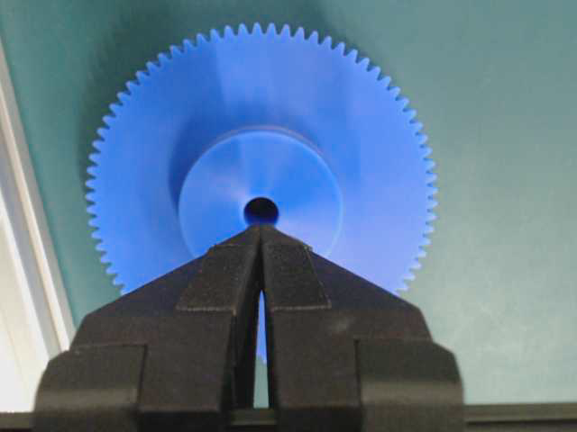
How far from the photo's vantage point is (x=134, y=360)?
0.291 feet

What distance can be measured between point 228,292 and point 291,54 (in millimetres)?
108

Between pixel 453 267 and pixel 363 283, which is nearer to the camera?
pixel 363 283

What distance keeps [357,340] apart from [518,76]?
156 mm

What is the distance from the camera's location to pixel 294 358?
0.288 ft

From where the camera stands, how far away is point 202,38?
19.2 centimetres

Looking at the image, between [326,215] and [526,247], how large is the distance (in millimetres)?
86

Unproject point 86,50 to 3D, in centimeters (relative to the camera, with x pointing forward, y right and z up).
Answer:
(20.4, -6.8, 5.7)

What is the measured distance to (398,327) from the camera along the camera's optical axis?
0.301 ft

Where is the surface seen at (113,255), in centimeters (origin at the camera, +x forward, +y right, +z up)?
(21.2, -6.1, -1.6)

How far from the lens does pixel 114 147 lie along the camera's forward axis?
201 millimetres

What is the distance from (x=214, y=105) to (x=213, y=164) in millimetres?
21

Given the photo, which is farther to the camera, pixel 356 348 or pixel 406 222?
pixel 406 222

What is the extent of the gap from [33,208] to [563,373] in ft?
0.736

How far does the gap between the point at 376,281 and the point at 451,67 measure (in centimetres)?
8.2

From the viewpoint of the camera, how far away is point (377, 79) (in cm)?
19.6

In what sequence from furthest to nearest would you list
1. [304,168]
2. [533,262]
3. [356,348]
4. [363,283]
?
[533,262] > [304,168] > [363,283] > [356,348]

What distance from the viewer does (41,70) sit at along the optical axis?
20.6cm

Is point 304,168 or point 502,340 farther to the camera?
point 502,340

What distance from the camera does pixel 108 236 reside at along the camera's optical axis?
0.687 feet

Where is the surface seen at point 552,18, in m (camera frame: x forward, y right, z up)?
(0.201, 0.097, 0.069)

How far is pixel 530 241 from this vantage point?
0.225 metres

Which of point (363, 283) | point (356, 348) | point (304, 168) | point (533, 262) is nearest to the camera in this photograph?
point (356, 348)
